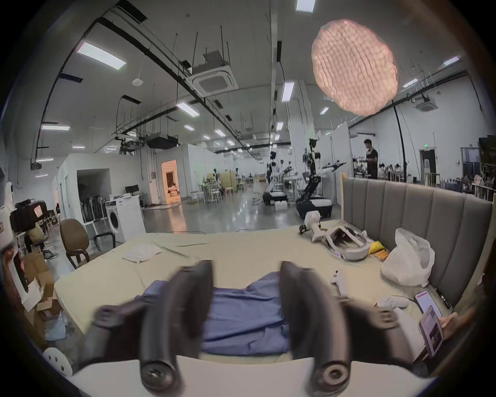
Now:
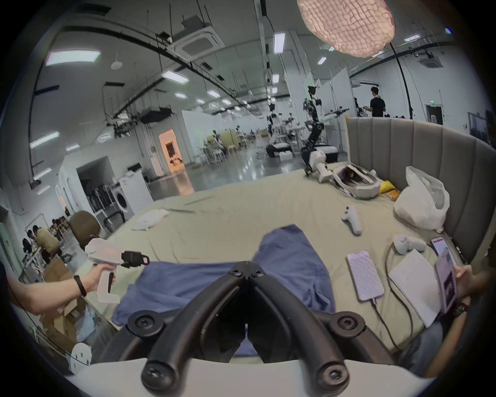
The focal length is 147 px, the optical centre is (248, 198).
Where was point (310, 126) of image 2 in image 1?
[307, 178]
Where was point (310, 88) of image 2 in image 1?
[311, 140]
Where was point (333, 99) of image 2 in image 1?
[331, 151]
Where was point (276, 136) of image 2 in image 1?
[274, 184]
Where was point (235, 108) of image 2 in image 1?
[238, 150]
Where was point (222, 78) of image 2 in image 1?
[230, 119]
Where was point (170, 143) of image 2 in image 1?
[171, 173]
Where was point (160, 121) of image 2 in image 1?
[165, 149]
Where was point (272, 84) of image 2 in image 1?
[275, 131]
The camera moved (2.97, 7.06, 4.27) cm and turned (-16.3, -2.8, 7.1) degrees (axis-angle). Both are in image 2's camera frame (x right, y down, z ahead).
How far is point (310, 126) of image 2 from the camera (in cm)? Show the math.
In image 1: (307, 178)
Lens distortion: too large to triangulate
Estimated depth ≈ 235.3 cm
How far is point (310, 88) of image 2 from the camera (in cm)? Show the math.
In image 1: (311, 140)
Lens distortion: too large to triangulate
Estimated depth ≈ 200.1 cm
